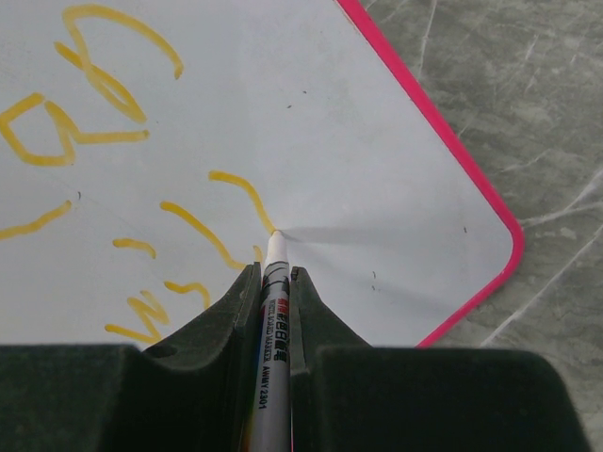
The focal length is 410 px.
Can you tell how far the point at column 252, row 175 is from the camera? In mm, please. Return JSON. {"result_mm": 172}
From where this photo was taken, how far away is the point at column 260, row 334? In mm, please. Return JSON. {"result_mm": 110}
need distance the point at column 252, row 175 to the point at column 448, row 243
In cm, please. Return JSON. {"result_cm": 10.6}
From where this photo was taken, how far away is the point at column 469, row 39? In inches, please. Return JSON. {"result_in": 10.5}
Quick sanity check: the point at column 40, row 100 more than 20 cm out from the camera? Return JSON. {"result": false}
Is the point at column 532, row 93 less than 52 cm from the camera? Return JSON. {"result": true}
